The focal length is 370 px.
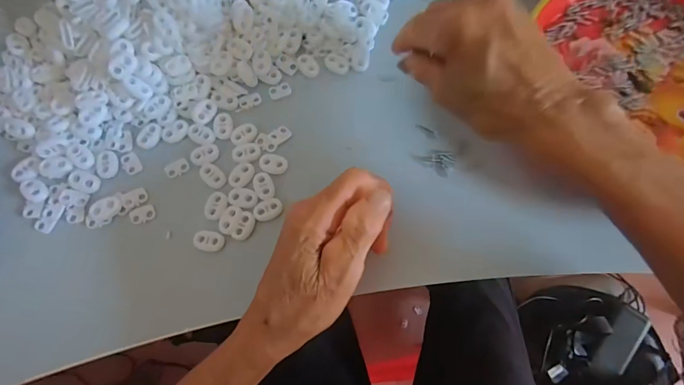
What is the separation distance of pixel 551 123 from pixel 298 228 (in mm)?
151

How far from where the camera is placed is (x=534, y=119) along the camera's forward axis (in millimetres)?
205

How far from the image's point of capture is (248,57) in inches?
12.13

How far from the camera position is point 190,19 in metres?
0.286

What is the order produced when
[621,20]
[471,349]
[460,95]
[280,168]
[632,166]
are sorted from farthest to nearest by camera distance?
1. [471,349]
2. [621,20]
3. [280,168]
4. [460,95]
5. [632,166]

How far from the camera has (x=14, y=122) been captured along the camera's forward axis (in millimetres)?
291

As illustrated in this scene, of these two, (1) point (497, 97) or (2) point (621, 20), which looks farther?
(2) point (621, 20)

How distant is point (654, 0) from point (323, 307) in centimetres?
38.5

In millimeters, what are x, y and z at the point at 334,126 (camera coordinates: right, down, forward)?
(-6, -55, 311)

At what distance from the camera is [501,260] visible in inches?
11.25

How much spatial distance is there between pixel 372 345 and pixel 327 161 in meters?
0.956

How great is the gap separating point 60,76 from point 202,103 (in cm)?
12.0

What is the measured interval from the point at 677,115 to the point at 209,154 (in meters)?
0.379

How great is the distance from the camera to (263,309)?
21.9 centimetres

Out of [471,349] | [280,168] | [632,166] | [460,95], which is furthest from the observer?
[471,349]

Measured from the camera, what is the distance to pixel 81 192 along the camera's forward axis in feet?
0.924

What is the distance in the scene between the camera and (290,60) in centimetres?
31.7

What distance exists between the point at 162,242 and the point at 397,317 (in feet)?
2.977

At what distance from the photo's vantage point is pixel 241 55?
0.306 meters

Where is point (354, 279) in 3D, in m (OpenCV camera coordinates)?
(0.007, 0.050, 0.214)

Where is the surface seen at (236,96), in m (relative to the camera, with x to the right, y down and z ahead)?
(-0.087, -0.080, 0.309)

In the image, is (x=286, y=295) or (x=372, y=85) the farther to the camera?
(x=372, y=85)

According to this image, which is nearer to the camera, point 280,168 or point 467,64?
point 467,64
